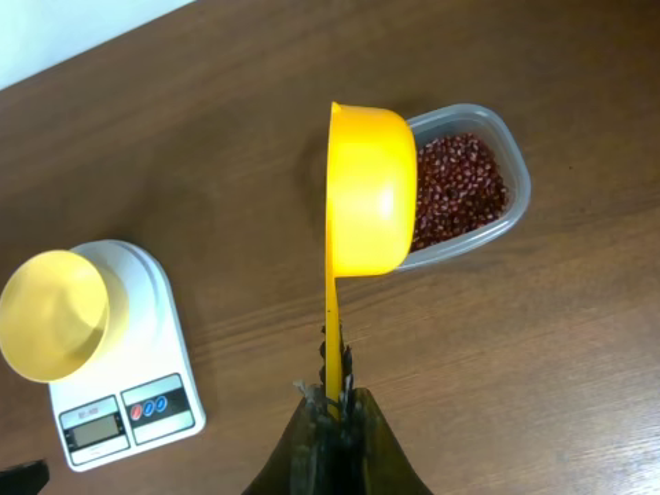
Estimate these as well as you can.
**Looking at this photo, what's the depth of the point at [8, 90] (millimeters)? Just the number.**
593

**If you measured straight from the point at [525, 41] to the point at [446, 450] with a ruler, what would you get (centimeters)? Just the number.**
41.1

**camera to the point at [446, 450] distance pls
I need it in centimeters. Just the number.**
39.8

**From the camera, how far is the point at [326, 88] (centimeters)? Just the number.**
49.1

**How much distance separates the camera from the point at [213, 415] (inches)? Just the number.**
17.8

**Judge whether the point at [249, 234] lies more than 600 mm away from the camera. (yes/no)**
No.

